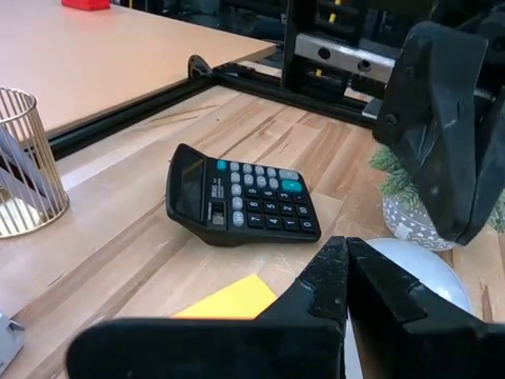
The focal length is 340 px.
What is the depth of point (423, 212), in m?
0.31
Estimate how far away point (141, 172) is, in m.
0.37
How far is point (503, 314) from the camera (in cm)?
28.8
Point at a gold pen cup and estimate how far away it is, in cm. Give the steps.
Pixel: (17, 200)
Edge pixels: (16, 90), (16, 235)
Span in pixels = 235 − 90 = 145 px
True span ≈ 11.9 cm
Depth = focal length × true span ÷ span in pixels = 340 × 11.9 ÷ 145 = 27.9 cm
